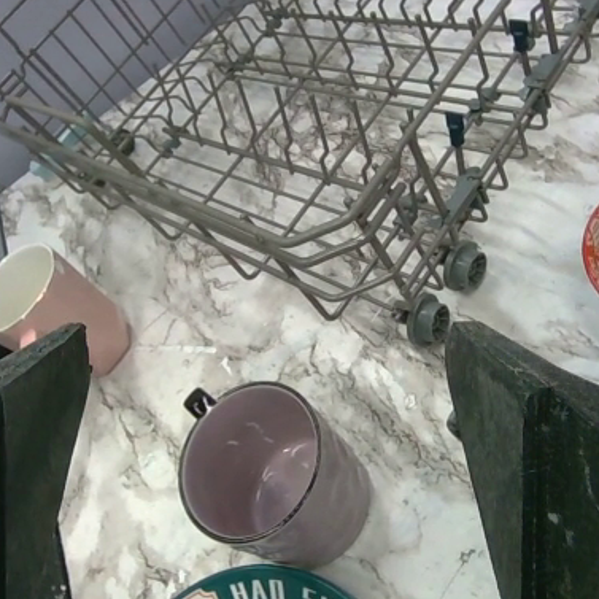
1. Using pixel coordinates with the origin at the top-left corner, does the mauve mug located at (274, 486) have a larger x value than the pink mug located at (37, 272)?
yes
2. From the camera's view, which of right or left makes the statement 'the mauve mug located at (274, 486) lies to the ___ of the pink mug located at (37, 272)' untrue?
left
3. If this photo were rotated 180 degrees, which would then sit nearer the bottom edge, the pink mug located at (37, 272) or the mauve mug located at (274, 486)?
the pink mug
4. If you rotated this photo by 180 degrees, would the mauve mug located at (274, 486) be the higher of the two, compared with the pink mug located at (37, 272)?
yes
